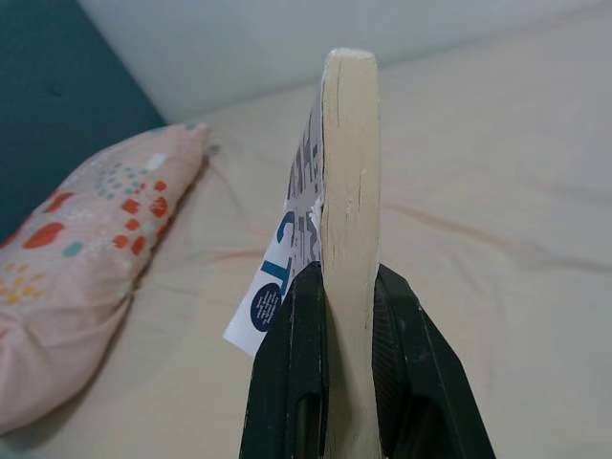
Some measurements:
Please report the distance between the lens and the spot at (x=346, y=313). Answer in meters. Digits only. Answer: 0.085
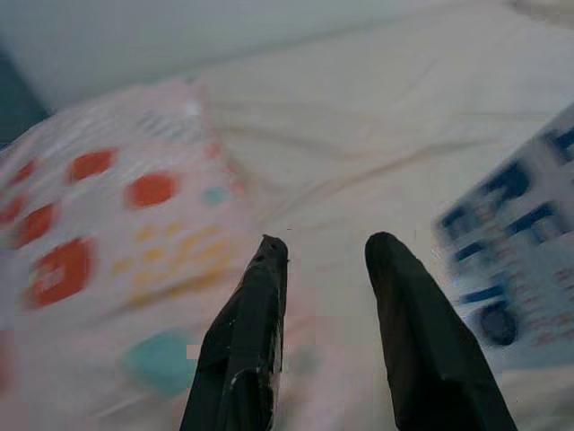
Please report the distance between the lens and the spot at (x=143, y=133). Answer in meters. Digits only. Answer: 0.469
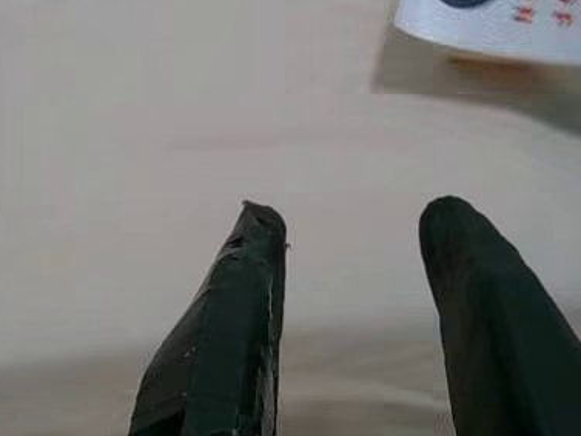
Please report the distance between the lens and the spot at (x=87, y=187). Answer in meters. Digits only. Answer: 0.265
